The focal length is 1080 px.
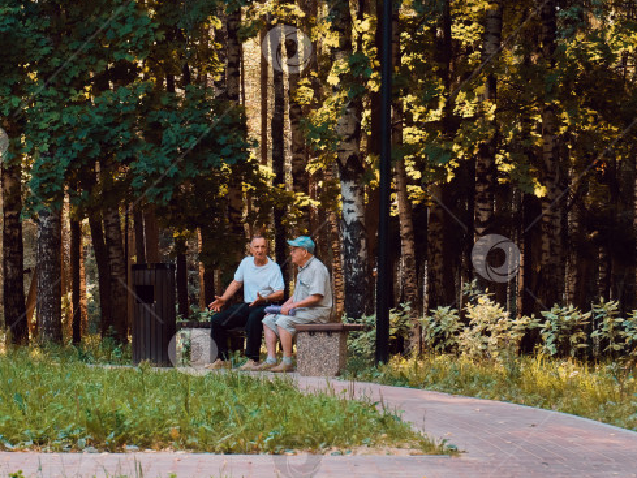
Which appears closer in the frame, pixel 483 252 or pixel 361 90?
pixel 361 90

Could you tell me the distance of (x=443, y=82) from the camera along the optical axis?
75.9ft

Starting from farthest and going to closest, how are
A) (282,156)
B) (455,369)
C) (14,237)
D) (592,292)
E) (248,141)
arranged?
1. (592,292)
2. (282,156)
3. (14,237)
4. (248,141)
5. (455,369)

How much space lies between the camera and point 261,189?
1948 centimetres

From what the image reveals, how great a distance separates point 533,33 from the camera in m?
24.6

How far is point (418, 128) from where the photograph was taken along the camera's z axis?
900 inches

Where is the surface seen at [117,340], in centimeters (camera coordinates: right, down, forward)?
(-376, 190, 2001)

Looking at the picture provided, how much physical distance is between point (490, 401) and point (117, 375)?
385 cm

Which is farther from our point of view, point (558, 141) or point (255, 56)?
point (255, 56)

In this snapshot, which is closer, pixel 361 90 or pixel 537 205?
pixel 361 90

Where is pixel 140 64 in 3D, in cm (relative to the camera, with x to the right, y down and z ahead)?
(-373, -364, 2249)

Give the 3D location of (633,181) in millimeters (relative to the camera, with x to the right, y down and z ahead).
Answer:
(10596, -1918, 36937)

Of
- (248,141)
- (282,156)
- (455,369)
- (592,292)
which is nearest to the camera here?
(455,369)

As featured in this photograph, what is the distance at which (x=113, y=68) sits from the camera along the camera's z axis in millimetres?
19341

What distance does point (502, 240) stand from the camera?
89.5 feet

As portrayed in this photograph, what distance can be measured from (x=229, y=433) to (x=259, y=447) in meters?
0.36

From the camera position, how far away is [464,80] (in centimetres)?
2244

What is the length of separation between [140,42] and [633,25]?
9.26m

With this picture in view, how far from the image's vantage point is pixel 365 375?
13.5 metres

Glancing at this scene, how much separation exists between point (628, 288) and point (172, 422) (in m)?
36.9

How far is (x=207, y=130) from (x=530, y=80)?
7.00 meters

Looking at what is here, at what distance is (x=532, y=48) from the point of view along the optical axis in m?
22.4

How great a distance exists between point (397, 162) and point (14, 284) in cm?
816
